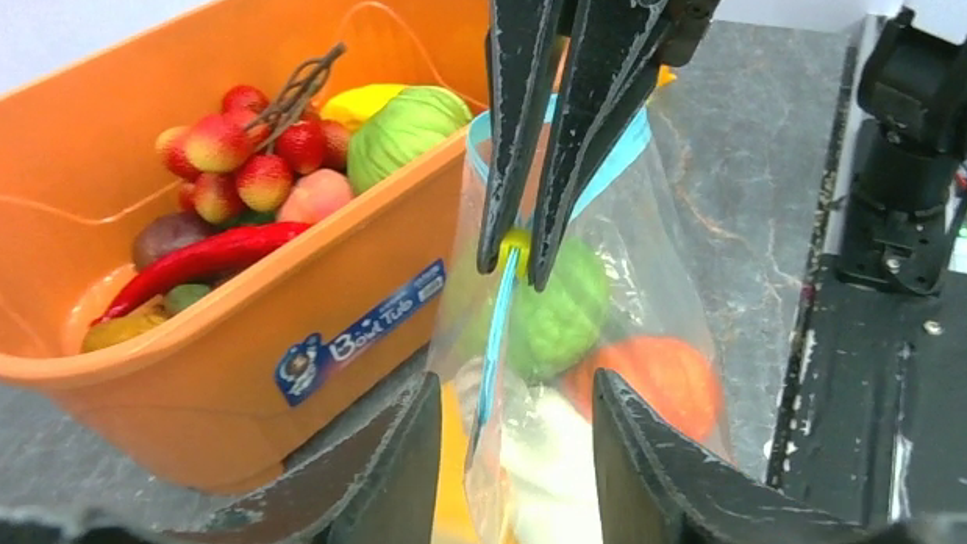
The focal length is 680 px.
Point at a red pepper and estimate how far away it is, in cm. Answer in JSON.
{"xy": [242, 244], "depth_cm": 44.2}
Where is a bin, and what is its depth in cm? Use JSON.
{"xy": [17, 197], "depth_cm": 44.7}
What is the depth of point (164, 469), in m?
0.37
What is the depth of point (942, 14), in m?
0.40
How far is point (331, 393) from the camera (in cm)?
40.0
